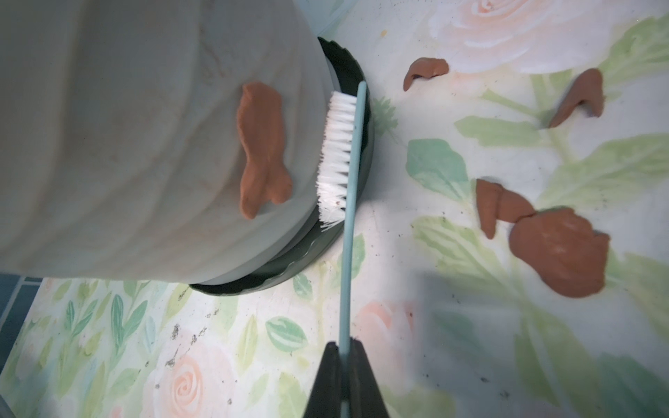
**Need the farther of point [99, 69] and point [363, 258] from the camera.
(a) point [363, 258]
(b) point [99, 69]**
(a) point [363, 258]

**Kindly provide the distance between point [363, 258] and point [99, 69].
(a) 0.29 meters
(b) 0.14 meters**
(b) 0.14 meters

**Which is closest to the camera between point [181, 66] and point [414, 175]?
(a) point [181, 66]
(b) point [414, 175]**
(a) point [181, 66]

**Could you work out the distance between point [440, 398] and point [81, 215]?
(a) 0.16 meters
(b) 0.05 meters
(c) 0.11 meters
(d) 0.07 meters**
(a) 0.16 meters

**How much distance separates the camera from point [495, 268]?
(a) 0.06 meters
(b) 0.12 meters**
(b) 0.12 meters

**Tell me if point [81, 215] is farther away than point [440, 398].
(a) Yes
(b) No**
(b) No

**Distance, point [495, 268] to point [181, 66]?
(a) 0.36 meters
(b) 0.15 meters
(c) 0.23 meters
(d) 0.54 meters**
(b) 0.15 meters

